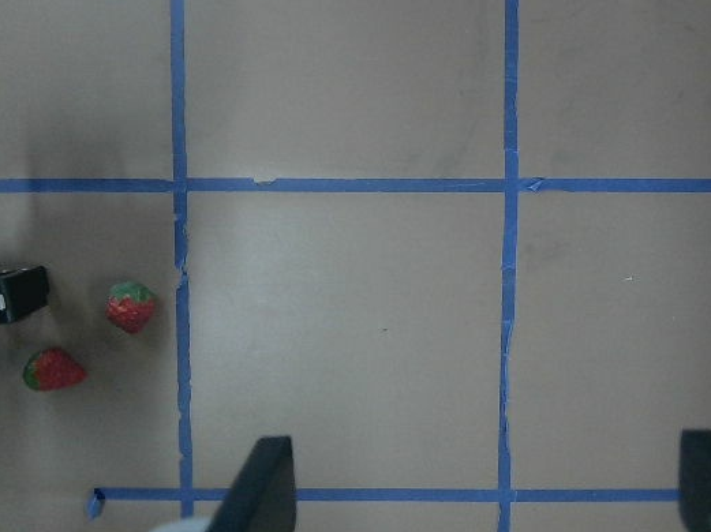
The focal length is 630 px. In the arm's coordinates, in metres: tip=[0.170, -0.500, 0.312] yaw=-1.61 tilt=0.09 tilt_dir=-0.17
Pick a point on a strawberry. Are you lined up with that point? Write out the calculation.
Strawberry: at (48, 371)
Where the gripper would land: (451, 293)
Error right in the picture ≈ -0.286 m
Error up in the picture ≈ -0.046 m
Picture right, in the arm's axes = (cos(yaw), sin(yaw)) = (cos(-1.61), sin(-1.61)) = (-0.039, -0.999)
Picture up, in the arm's axes = (-sin(yaw), cos(yaw)) = (0.999, -0.039)
Move = error right × picture right + error up × picture up = -0.286 × (-0.039, -0.999) + (-0.046) × (0.999, -0.039) = (-0.035, 0.288) m
Goal = tip + move = (0.170, -0.500) + (-0.035, 0.288) = (0.135, -0.212) m
Length of the move = √((-0.035)² + 0.288²) = 0.290 m
Lined up (within 0.02 m)? 0.290 ≥ 0.02, so no
